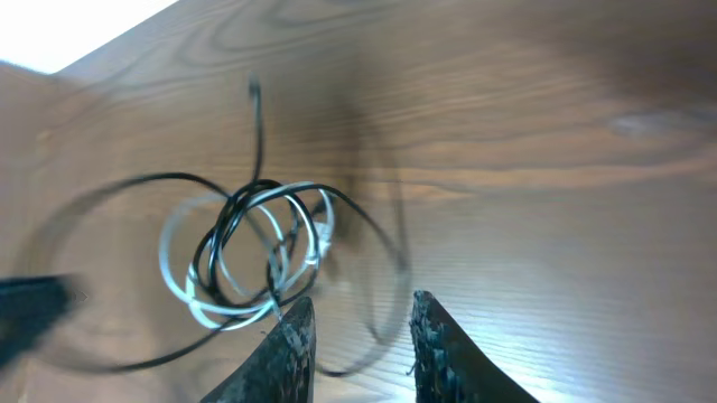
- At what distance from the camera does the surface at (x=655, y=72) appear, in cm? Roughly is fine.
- 25 cm.
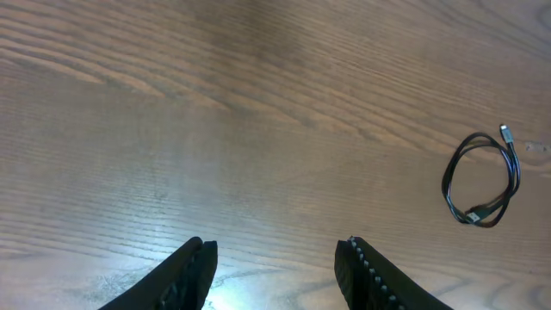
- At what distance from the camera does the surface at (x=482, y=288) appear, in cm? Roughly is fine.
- 43 cm.
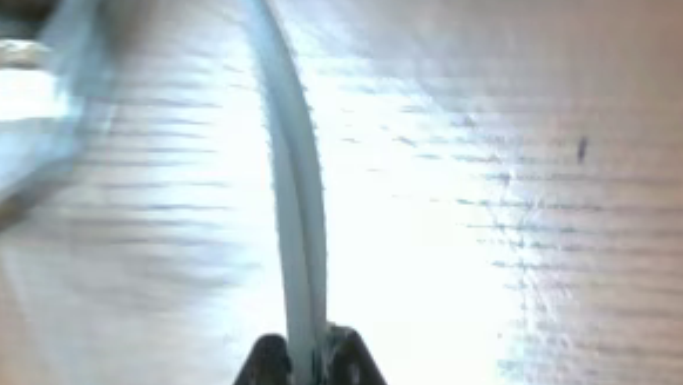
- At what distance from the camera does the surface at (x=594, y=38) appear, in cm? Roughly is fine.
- 13 cm.
